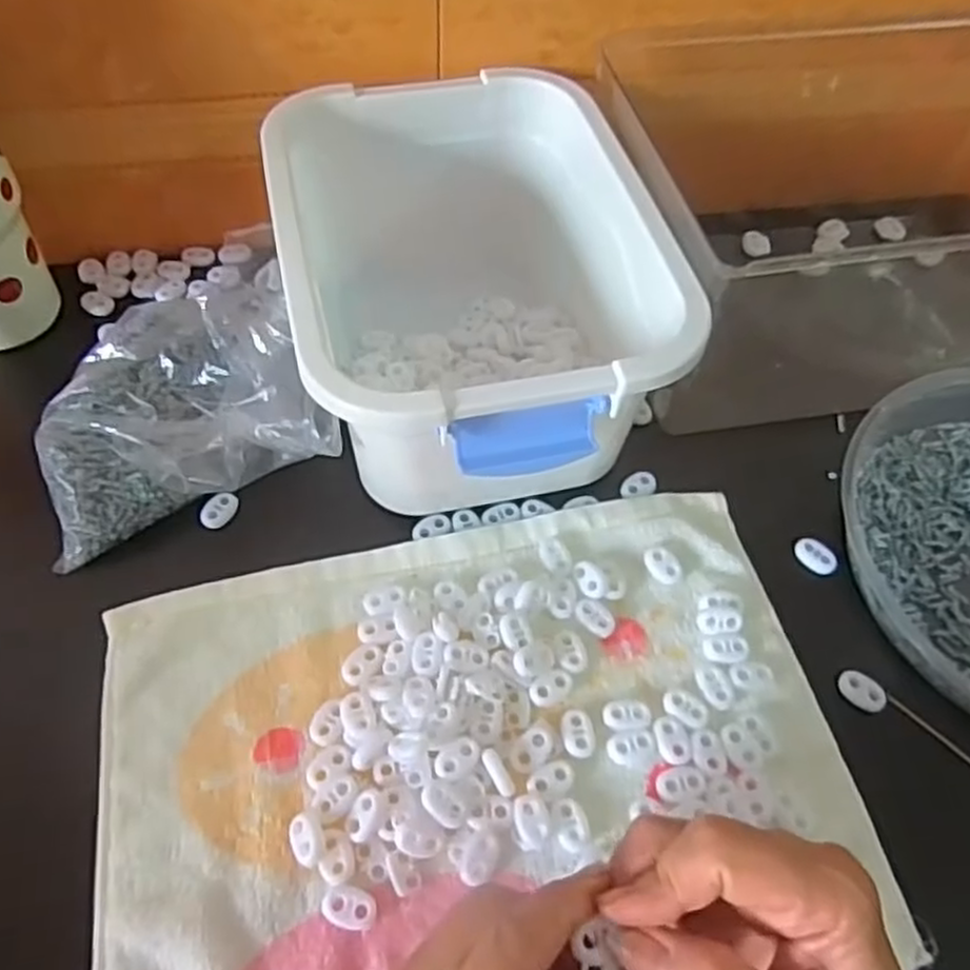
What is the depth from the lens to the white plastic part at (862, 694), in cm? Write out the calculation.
Opposite edges: (838, 675), (885, 708)
Real size across the line of sight: about 2.8 cm
Apparent size = sqrt((885 - 838)^2 + (708 - 675)^2) = 57 px
Focal length: about 790 px
Distance = focal length * real size / apparent size = 790 * 2.8 / 57 = 38.8 cm
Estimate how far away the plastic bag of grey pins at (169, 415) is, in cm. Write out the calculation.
Opposite edges: (38, 466), (294, 354)
Real size across the line of sight: about 14.9 cm
Apparent size = sqrt((294 - 38)^2 + (466 - 354)^2) = 279 px
Distance = focal length * real size / apparent size = 790 * 14.9 / 279 = 42.2 cm
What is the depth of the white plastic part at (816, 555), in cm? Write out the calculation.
Opposite edges: (796, 540), (834, 573)
Real size across the line of sight: about 2.8 cm
Apparent size = sqrt((834 - 796)^2 + (573 - 540)^2) = 50 px
Distance = focal length * real size / apparent size = 790 * 2.8 / 50 = 44.2 cm
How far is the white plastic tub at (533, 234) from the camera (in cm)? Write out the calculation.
Opposite edges: (454, 79), (530, 497)
Real size across the line of sight: about 24.0 cm
Apparent size = sqrt((530 - 454)^2 + (497 - 79)^2) = 425 px
Distance = focal length * real size / apparent size = 790 * 24.0 / 425 = 44.6 cm
